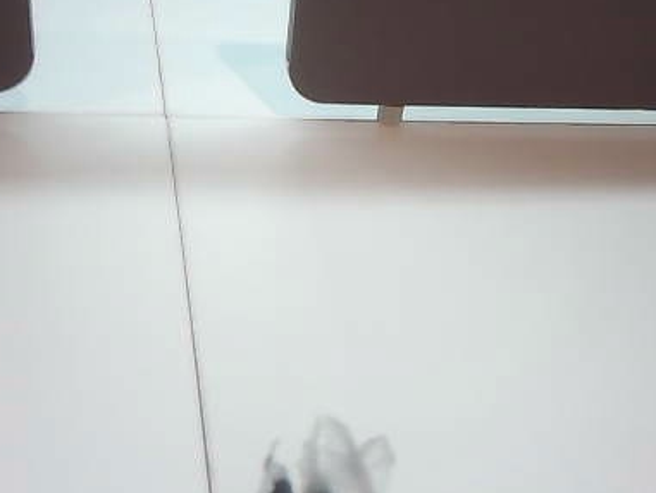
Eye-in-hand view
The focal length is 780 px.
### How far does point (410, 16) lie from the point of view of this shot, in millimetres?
about 648 mm

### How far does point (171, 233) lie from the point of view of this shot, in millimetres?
about 530 mm

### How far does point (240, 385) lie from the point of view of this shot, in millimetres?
about 421 mm

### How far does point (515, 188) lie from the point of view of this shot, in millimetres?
about 639 mm

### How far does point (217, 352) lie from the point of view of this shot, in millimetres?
about 439 mm

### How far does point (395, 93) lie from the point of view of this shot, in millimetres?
about 689 mm

